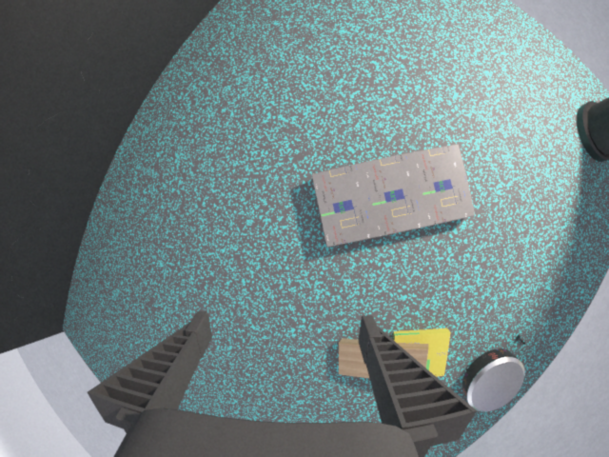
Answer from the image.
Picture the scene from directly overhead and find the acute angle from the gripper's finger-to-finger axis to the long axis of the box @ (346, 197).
Roughly 13°.
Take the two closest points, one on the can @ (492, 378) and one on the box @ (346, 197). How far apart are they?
Roughly 7 inches.
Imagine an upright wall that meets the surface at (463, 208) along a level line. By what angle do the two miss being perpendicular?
Roughly 0°.
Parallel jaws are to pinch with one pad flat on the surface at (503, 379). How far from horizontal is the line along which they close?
Roughly 90°.
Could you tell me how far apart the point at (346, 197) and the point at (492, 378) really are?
Roughly 11 inches.
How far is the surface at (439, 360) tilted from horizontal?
Roughly 0°.
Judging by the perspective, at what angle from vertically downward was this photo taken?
Roughly 12°.
